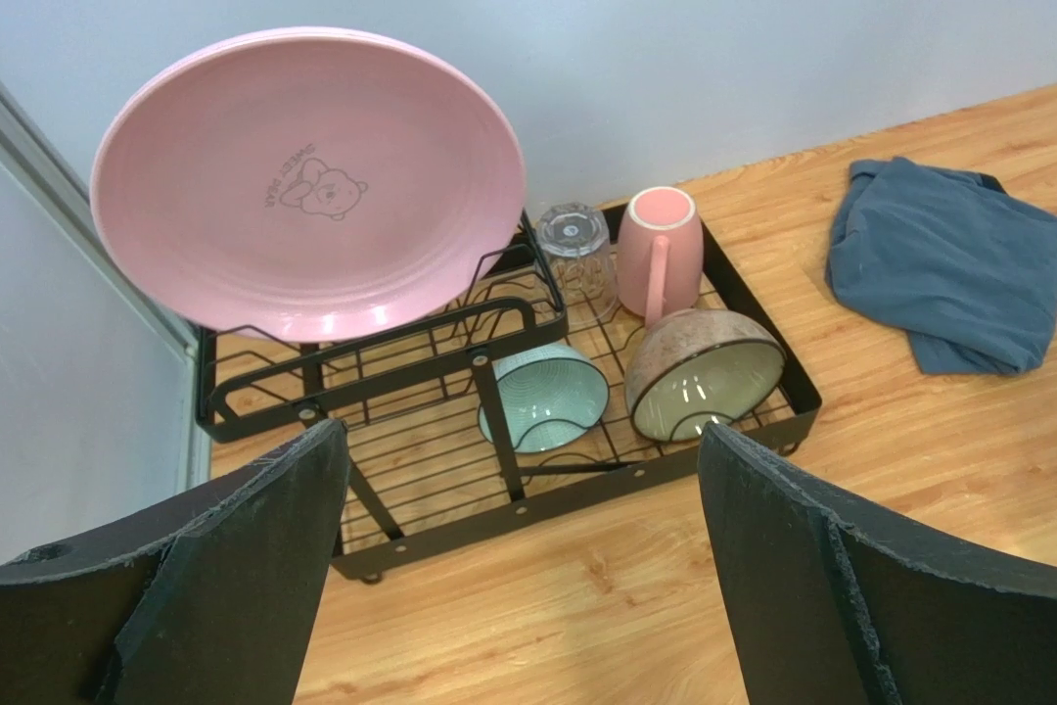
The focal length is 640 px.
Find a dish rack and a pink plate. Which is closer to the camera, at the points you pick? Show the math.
Dish rack: at (449, 491), depth ≈ 56.4 cm
Pink plate: at (309, 174), depth ≈ 32.0 cm
Depths: 32.0 < 56.4
Closer: pink plate
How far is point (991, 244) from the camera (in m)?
0.615
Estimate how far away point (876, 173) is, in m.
0.706
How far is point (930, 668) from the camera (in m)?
0.064
